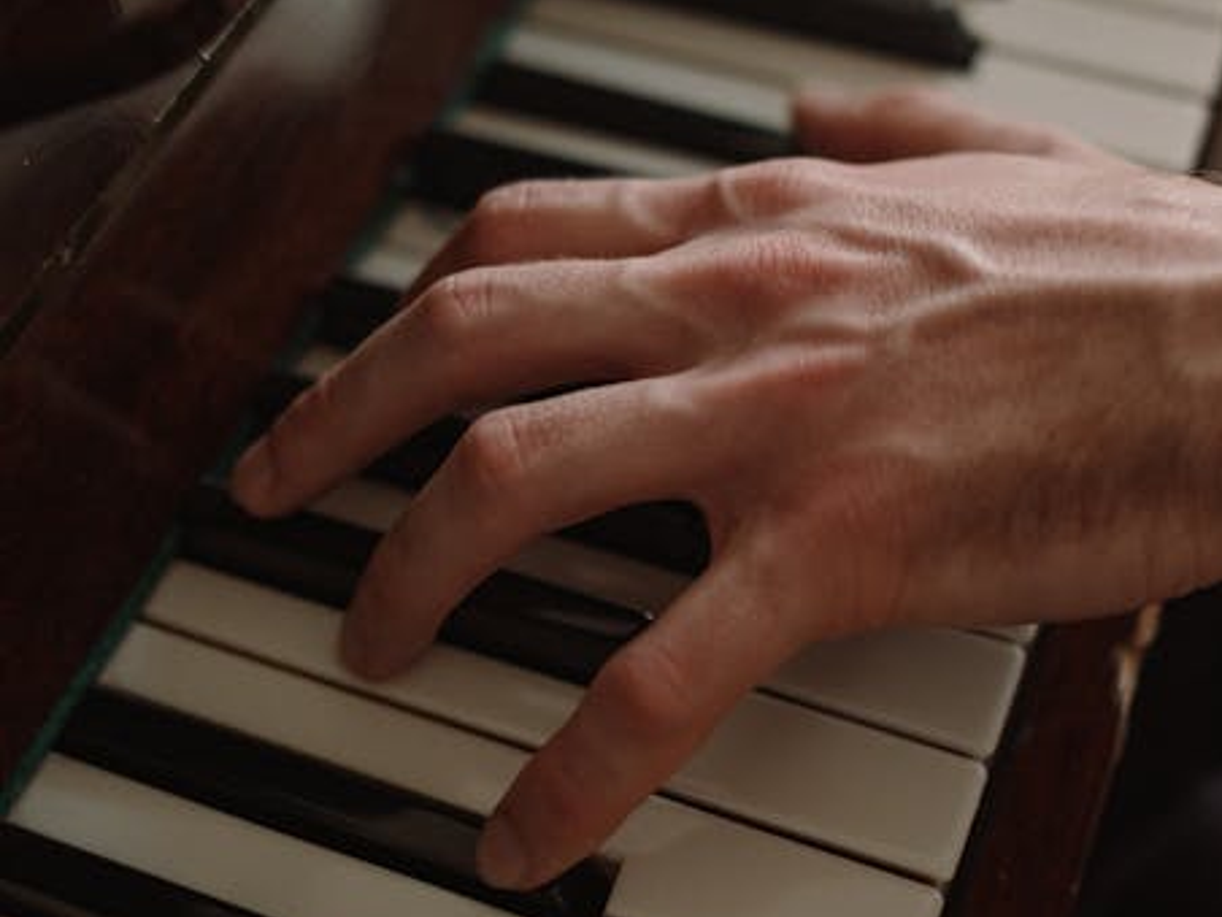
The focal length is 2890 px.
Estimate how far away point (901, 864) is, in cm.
45.7
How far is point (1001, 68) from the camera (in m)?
0.583
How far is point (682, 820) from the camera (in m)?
0.460
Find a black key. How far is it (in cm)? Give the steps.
Location: (317, 804)
Endpoints: (74, 712), (604, 912)
Span in the image = sqrt((604 - 74)^2 + (912 - 712)^2) = 566 px
Physical span ≈ 9.0 cm
Distance from the camera = focal length * physical span / span in the image = 2890 * 9.0 / 566 = 46.0 cm
